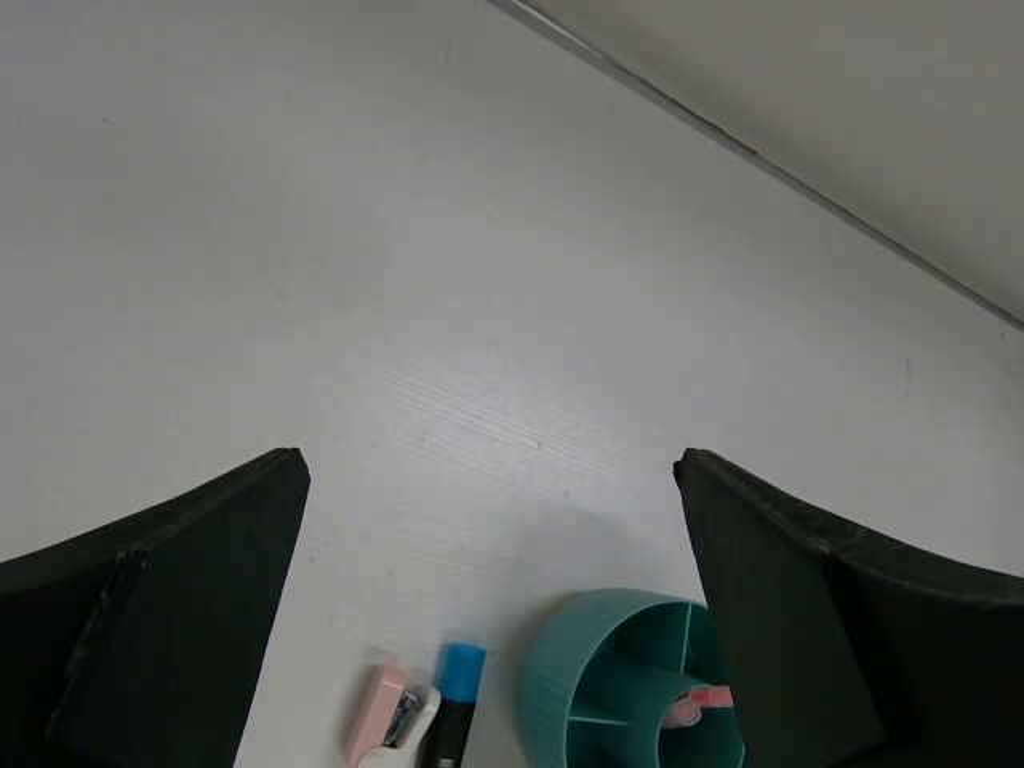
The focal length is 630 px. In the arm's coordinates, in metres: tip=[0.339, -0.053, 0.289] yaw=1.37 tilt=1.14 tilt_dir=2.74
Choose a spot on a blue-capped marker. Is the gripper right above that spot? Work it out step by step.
Blue-capped marker: at (464, 660)
Spot straight below the gripper: (335, 503)
Offset right in the picture: about 0.085 m
Offset up in the picture: about -0.100 m
Picture right, in the arm's axes = (cos(yaw), sin(yaw)) = (cos(1.37), sin(1.37)) = (0.199, 0.980)
Picture up, in the arm's axes = (-sin(yaw), cos(yaw)) = (-0.980, 0.199)
Move = offset right * picture right + offset up * picture up = 0.085 * (0.199, 0.980) + (-0.100) * (-0.980, 0.199) = (0.115, 0.063) m
New position = tip + move = (0.339, -0.053) + (0.115, 0.063) = (0.454, 0.010) m
Distance to move = sqrt(0.115^2 + 0.063^2) = 0.131 m
Lined up (within 0.02 m)? 0.131 >= 0.02, so no
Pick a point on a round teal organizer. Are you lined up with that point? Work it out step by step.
Round teal organizer: at (616, 655)
Spot straight below the gripper: (335, 503)
Offset right in the picture: about 0.187 m
Offset up in the picture: about -0.102 m
Picture right, in the arm's axes = (cos(yaw), sin(yaw)) = (cos(1.37), sin(1.37)) = (0.199, 0.980)
Picture up, in the arm's axes = (-sin(yaw), cos(yaw)) = (-0.980, 0.199)
Move = offset right * picture right + offset up * picture up = 0.187 * (0.199, 0.980) + (-0.102) * (-0.980, 0.199) = (0.137, 0.163) m
New position = tip + move = (0.339, -0.053) + (0.137, 0.163) = (0.476, 0.110) m
Distance to move = sqrt(0.137^2 + 0.163^2) = 0.213 m
Lined up (within 0.02 m)? 0.213 >= 0.02, so no
